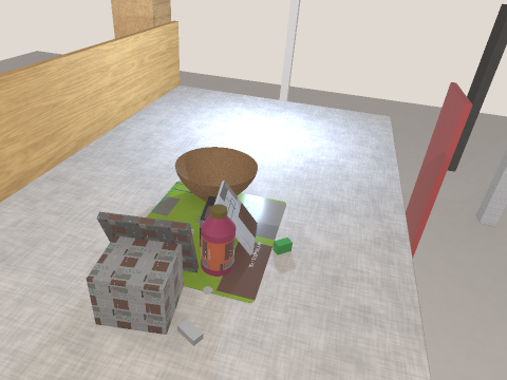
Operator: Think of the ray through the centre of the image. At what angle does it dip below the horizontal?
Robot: 32°
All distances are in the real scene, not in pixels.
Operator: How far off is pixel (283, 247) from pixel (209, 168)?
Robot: 343 millimeters
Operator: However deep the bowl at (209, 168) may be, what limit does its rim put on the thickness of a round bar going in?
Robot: 204 millimeters
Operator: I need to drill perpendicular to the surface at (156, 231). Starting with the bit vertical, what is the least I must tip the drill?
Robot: 69°
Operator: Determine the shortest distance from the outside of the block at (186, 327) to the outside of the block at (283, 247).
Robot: 251 millimeters
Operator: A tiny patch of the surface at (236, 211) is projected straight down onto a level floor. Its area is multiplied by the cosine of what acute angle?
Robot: 52°
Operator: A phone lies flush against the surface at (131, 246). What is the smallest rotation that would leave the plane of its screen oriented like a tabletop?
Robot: 0°
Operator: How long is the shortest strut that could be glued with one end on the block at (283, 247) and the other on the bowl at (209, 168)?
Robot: 157 millimeters
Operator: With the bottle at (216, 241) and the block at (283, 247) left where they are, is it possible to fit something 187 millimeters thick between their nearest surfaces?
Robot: no
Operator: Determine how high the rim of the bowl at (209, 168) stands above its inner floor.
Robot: 87 millimeters
